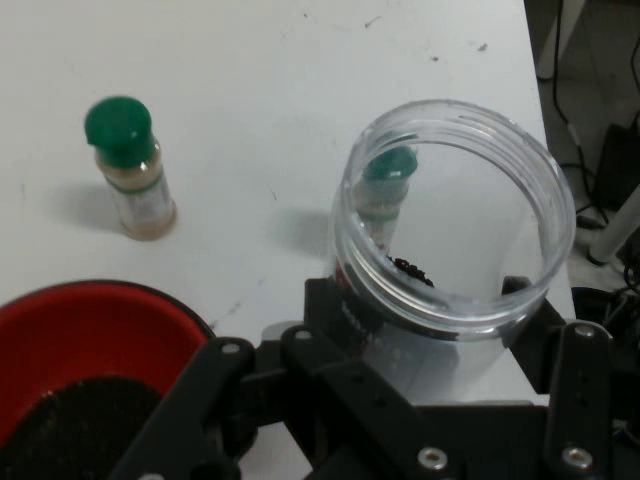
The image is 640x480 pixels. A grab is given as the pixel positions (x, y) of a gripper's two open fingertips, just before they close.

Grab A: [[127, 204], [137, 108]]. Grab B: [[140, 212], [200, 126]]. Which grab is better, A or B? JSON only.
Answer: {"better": "A", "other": "slips"}

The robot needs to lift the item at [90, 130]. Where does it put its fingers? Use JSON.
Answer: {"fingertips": [[77, 167], [177, 141]]}

